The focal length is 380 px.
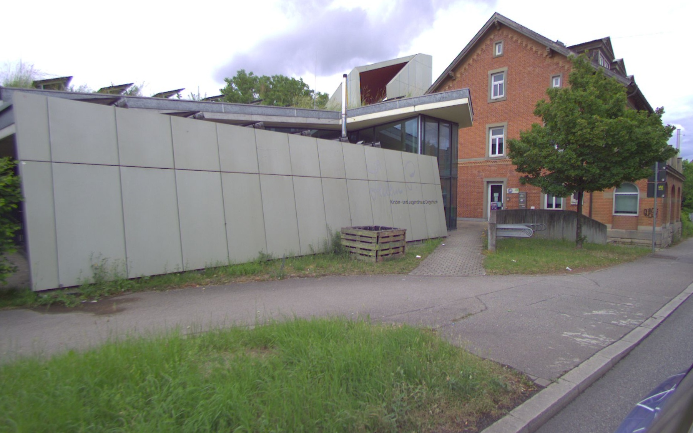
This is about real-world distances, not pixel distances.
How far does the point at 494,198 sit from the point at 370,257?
775 inches

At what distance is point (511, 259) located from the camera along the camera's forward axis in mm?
10559

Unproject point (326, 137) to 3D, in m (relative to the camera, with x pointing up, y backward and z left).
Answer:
(2.17, -10.91, 0.60)

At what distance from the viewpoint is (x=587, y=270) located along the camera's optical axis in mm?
10050

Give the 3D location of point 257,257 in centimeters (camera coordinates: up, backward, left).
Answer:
(-91, -869, 203)

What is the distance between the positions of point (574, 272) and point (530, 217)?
10.4 m

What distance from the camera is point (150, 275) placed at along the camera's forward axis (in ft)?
23.2

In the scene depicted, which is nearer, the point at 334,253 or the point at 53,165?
the point at 53,165

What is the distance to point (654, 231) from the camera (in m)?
18.7

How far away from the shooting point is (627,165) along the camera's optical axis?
42.5ft

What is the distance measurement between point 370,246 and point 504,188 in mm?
16947

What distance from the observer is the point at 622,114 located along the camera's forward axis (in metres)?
13.2

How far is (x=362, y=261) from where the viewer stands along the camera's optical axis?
31.1 feet

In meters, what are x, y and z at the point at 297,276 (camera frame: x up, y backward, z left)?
(-1.20, -7.98, 1.04)

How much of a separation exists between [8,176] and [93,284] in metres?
2.00

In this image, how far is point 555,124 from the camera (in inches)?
560

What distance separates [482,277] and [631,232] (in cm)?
1561

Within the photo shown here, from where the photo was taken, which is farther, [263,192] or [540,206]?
[540,206]

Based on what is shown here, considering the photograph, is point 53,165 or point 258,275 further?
point 258,275

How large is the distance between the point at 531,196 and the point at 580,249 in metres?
9.31

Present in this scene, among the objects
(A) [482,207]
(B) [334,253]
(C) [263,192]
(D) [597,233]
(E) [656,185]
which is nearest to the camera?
(C) [263,192]

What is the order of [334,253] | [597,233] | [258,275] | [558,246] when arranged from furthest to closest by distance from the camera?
1. [597,233]
2. [558,246]
3. [334,253]
4. [258,275]

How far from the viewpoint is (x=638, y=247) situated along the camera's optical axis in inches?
613
